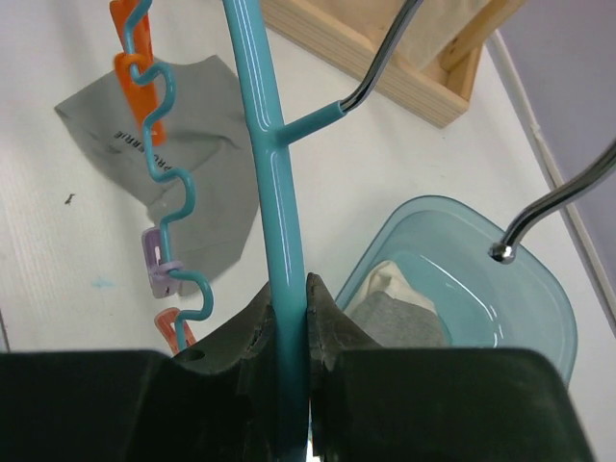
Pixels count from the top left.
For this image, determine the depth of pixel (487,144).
22.0 in.
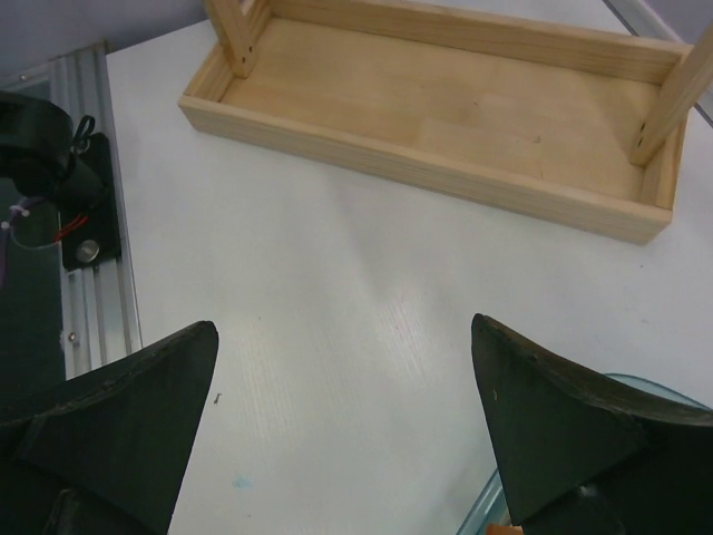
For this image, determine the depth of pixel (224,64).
23.4 in.
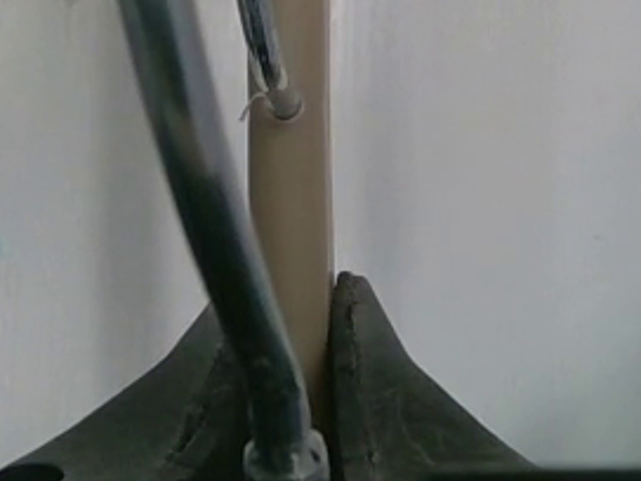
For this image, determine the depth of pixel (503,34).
12.4 in.
